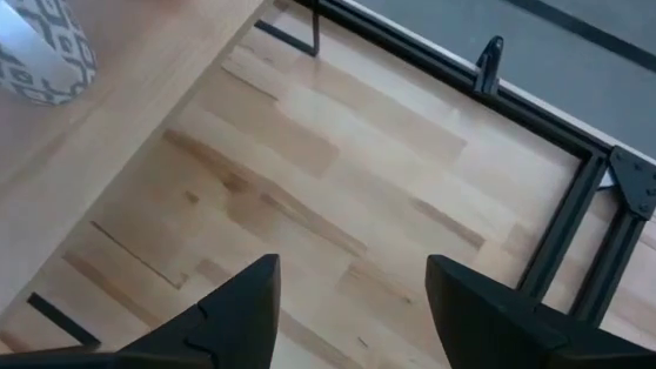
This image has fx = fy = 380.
Operator: How far above or below the gripper's pointing line is the white mug at (x=19, y=38) in the wrist camera image? Answer in inches. Digits only. Use signs: + is up.
Robot: 2.7
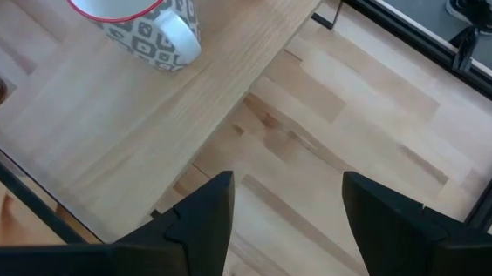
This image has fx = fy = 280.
Operator: How far above or below the gripper's pointing line is the white mug at (x=141, y=9) in the wrist camera image? Answer in inches. Digits only. Positive means up.
Robot: 2.7
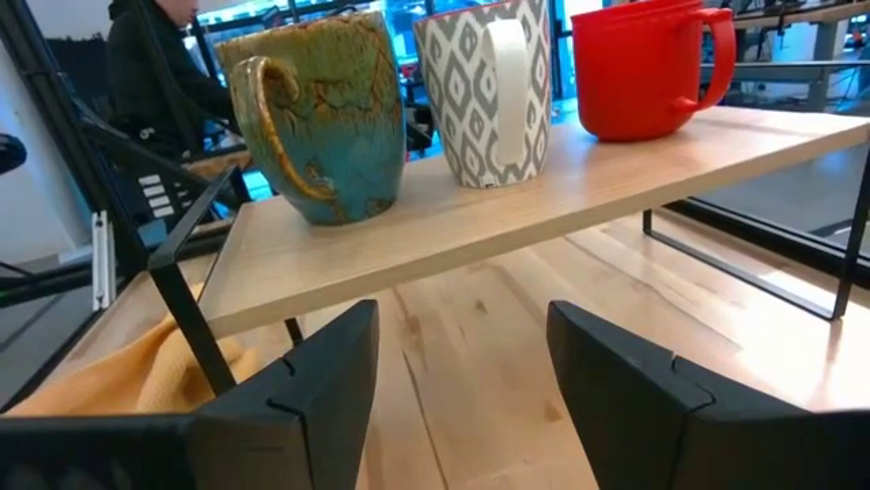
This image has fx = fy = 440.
Operator: How far above or below the gripper's pointing line is the red mug at (x=639, y=102) in the wrist camera image? Answer in inches. Digits only. Count up as positive.
Robot: 1.7
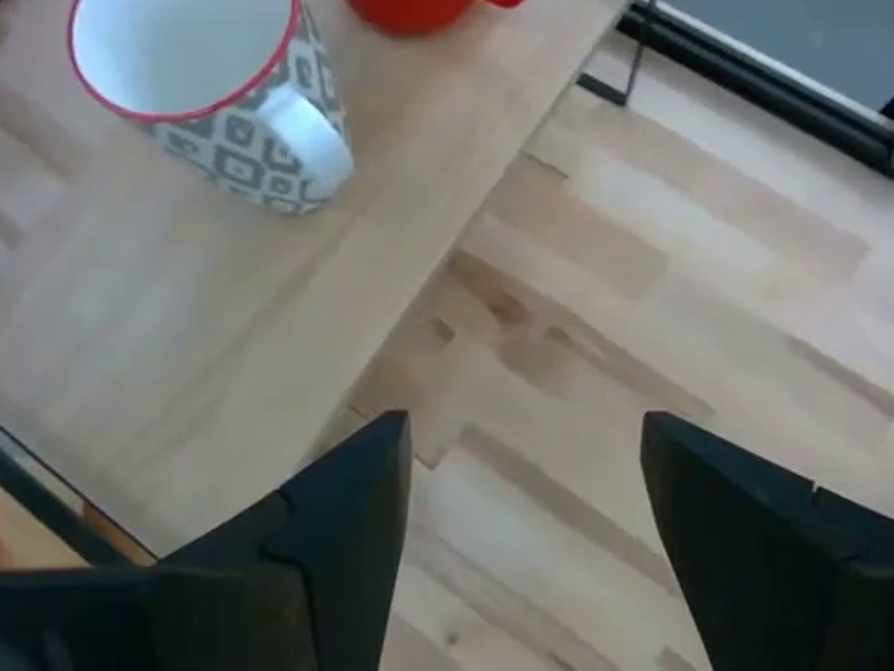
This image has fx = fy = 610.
Operator: How far above or below the gripper's pointing line is the handle at (x=298, y=123) in the wrist camera image? Answer in inches. Digits only. Use signs: + is up.
Robot: 2.0
